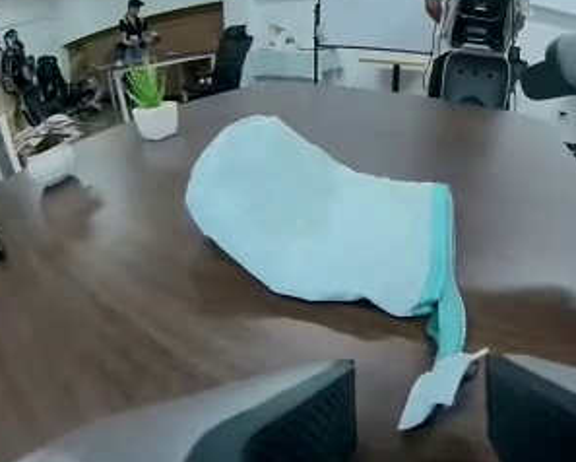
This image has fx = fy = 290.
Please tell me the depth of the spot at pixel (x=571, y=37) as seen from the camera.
5.9 centimeters

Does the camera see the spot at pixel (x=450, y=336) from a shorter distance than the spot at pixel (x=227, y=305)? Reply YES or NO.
YES

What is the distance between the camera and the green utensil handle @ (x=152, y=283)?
No green utensil handle in view, so I can't say.

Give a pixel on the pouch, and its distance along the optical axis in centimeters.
(x=313, y=218), 19.2 centimeters

